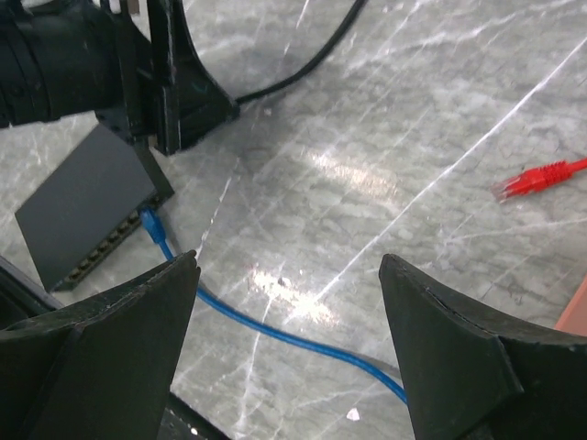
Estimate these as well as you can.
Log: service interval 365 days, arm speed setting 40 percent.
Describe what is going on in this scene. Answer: A blue cable runs across a grey, marble-patterned surface, with its end at a small dark box. Part of a black mechanical device with a black cable is at the upper left, and a red connector comes in from the right. Two dark gripper fingers reach in from the bottom of the view.
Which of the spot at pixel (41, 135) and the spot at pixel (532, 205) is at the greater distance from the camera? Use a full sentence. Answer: Ranking the spot at pixel (41, 135) and the spot at pixel (532, 205) by depth, the farther comes out as the spot at pixel (41, 135).
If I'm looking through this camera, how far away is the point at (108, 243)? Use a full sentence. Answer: Relative to the camera, the point at (108, 243) sits at a depth of 0.336 m.
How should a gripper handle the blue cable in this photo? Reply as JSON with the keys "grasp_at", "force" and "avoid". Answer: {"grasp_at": "the connector at the end of the cable", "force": "gentle but firm", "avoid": "pulling on the cord or bending it sharply"}
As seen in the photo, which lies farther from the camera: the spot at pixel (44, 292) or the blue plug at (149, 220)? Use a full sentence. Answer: Of the spot at pixel (44, 292) and the blue plug at (149, 220), the one sitting further away is the spot at pixel (44, 292).
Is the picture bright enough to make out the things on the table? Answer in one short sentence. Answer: Yes, the table and the cables are well lit, though the black parts show little detail.
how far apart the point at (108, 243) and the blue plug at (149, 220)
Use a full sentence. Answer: Taking depth into account, the point at (108, 243) and the blue plug at (149, 220) are 0.055 m apart.
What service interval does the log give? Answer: 365 days
